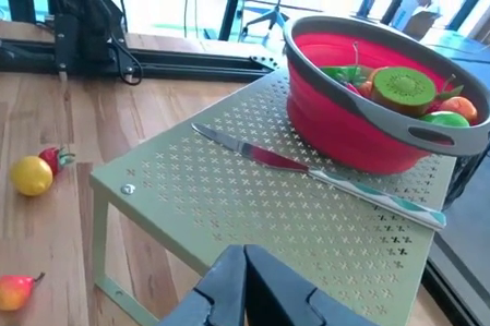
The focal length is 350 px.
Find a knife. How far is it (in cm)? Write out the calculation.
Location: (421, 214)
Edge pixels: (202, 135), (446, 224)
Size in pixels = √((446 - 202)² + (224 - 135)²) = 260 px
Real size ≈ 21.7 cm
Distance = focal length × real size / size in pixels = 350 × 21.7 / 260 = 29.2 cm
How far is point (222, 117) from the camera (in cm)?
33.9
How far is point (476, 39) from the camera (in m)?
4.321
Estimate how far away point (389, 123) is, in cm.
23.8
